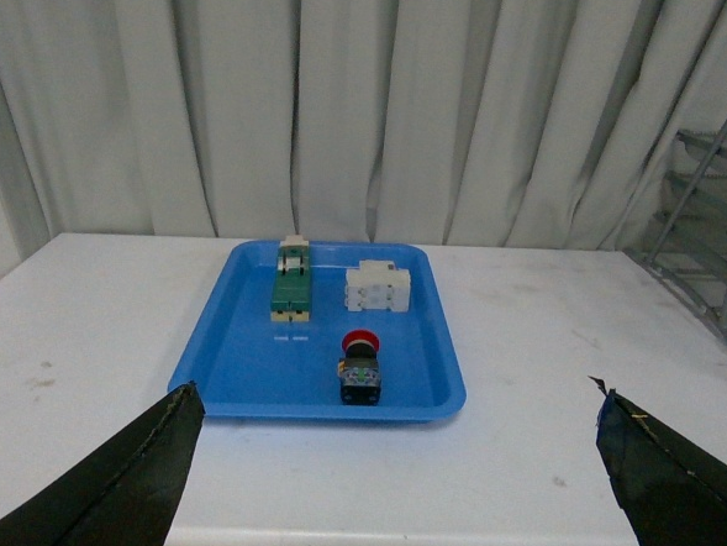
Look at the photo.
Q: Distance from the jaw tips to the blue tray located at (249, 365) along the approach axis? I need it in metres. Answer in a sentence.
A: In the gripper's forward direction, the gap from the tips to the blue tray located at (249, 365) measures 0.318 metres.
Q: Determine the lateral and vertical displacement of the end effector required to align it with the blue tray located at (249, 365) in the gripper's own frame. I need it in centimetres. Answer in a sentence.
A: The sideways and vertical offset from the gripper's axis to the blue tray located at (249, 365) is 10.9 centimetres to the left and 25.3 centimetres down.
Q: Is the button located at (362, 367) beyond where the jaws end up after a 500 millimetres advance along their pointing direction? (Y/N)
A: N.
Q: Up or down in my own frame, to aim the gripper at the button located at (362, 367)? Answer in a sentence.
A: In gripper coordinates, pointing straight at the button located at (362, 367) requires the gripper to move down.
